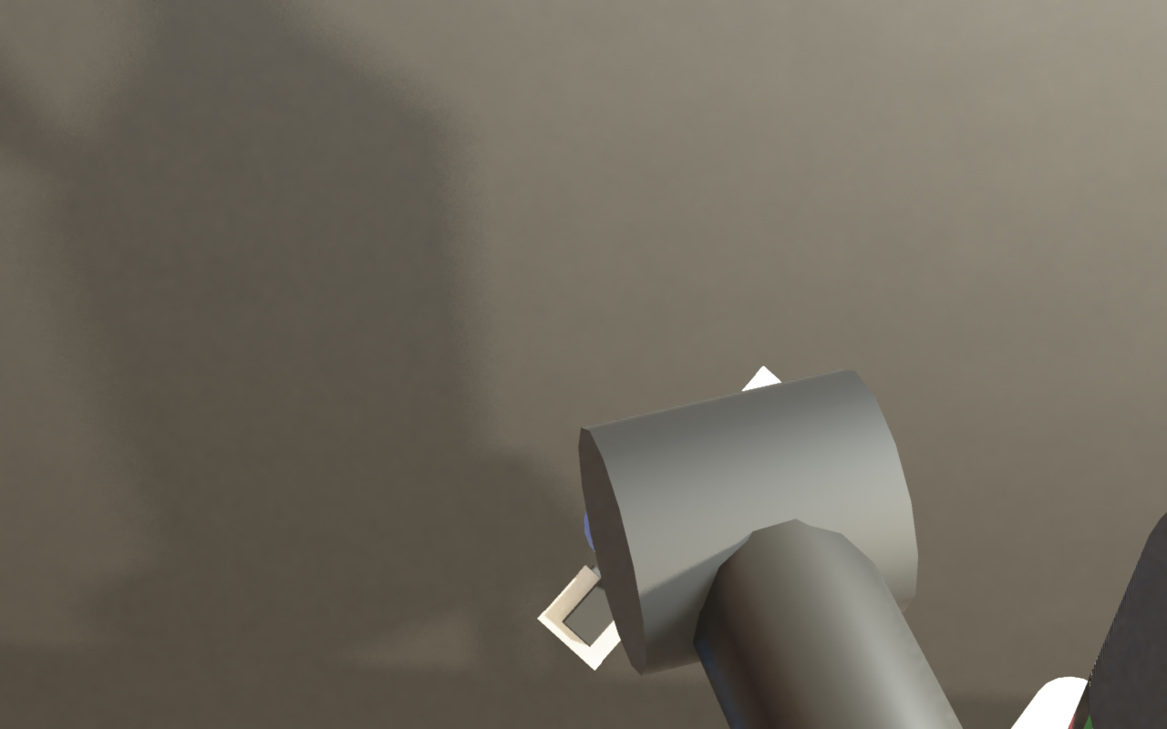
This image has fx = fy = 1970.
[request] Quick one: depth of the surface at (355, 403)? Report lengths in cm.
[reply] around 129.8 centimeters
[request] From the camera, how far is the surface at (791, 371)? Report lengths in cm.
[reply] around 123.8 centimeters
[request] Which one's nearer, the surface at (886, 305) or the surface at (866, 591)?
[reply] the surface at (866, 591)
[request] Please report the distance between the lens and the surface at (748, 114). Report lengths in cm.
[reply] around 105.5 centimeters
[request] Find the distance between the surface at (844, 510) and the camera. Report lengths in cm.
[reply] around 43.8 centimeters
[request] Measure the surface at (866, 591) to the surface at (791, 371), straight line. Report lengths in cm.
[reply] around 81.6 centimeters
